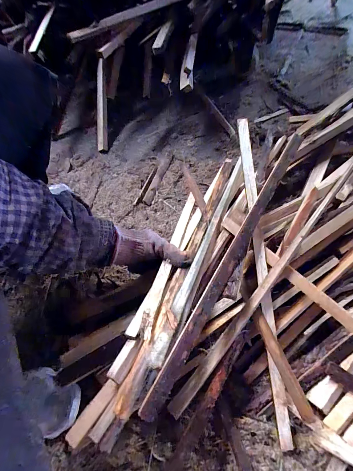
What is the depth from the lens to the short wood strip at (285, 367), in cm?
33.0
